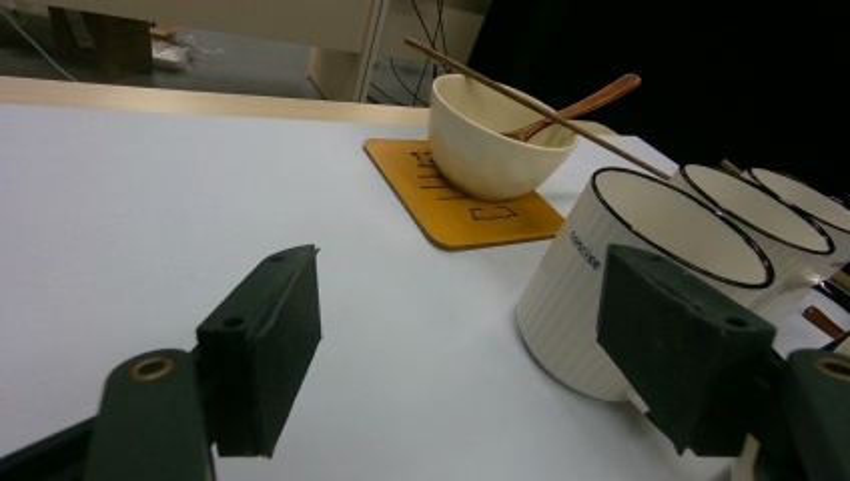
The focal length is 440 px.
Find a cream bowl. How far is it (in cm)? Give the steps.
Position in the image: (494, 165)
Endpoints: (430, 115), (549, 178)
Apparent span = √((549 − 430)² + (178 − 115)²) = 135 px
True span ≈ 10.0 cm
Distance = focal length × true span ÷ apparent span = 440 × 10.0 ÷ 135 = 32.6 cm
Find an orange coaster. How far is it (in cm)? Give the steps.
Position in the image: (464, 223)
Endpoints: (377, 168), (529, 240)
Apparent span = √((529 − 377)² + (240 − 168)²) = 168 px
True span ≈ 12.9 cm
Distance = focal length × true span ÷ apparent span = 440 × 12.9 ÷ 168 = 33.8 cm
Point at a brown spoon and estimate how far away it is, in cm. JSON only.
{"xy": [626, 83], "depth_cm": 36.7}
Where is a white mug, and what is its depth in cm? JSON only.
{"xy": [612, 215], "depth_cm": 18.5}
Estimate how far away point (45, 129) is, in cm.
26.1
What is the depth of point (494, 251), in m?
0.305
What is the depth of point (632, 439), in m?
0.216
